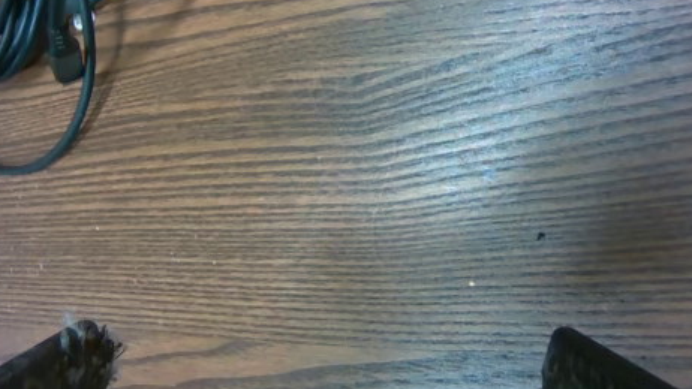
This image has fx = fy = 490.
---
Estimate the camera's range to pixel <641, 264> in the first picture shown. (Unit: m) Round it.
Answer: 0.13
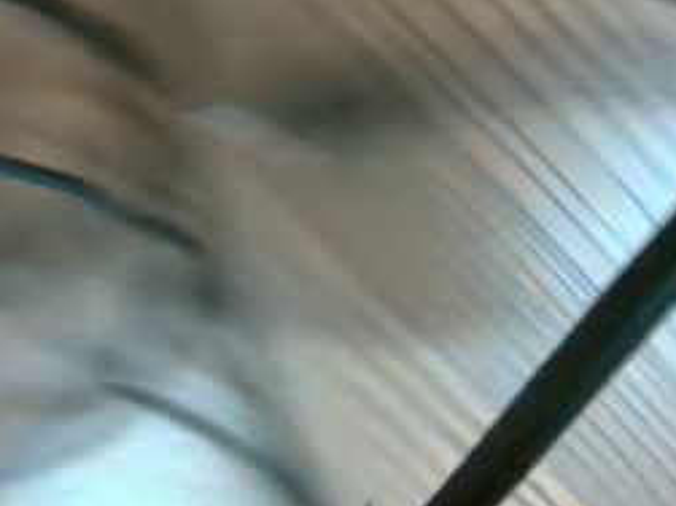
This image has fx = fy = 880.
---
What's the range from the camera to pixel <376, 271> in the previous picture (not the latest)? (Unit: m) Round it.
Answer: 0.16
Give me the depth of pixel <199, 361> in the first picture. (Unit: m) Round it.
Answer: 0.19
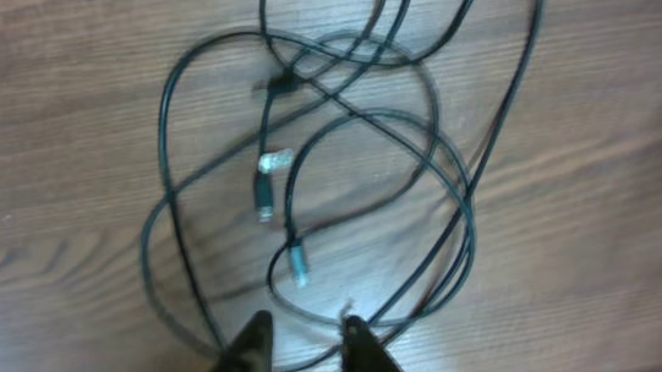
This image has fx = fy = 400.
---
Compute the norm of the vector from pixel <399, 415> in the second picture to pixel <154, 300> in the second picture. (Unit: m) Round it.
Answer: 0.07
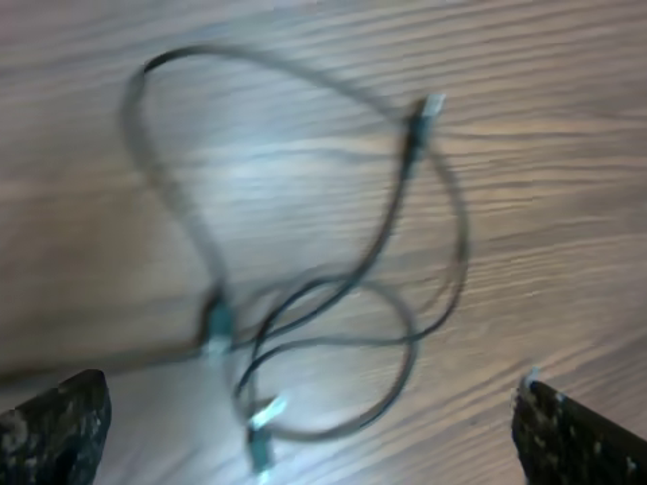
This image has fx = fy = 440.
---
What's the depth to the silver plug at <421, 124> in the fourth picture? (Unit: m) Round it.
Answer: 0.26
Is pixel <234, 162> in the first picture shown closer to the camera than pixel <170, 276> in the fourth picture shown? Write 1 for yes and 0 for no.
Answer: 1
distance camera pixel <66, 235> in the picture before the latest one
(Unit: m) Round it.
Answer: 0.27
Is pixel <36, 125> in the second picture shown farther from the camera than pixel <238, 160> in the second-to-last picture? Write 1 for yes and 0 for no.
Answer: 0
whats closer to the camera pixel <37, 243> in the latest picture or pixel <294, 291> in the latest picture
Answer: pixel <37, 243> in the latest picture
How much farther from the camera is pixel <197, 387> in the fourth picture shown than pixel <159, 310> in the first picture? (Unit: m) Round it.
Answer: 0.04
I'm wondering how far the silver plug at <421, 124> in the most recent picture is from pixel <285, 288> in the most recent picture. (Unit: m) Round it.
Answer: 0.13
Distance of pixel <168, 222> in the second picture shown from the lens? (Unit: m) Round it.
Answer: 0.23
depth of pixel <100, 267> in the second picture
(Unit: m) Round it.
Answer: 0.24
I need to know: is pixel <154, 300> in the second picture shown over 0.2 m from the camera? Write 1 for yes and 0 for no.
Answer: 1
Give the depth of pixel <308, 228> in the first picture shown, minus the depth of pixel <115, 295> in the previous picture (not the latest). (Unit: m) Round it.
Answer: -0.11
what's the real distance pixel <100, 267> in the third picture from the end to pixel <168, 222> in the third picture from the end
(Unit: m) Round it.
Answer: 0.02
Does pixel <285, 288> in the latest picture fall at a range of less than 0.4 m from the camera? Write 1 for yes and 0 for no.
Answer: 1
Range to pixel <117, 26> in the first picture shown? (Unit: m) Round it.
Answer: 0.20
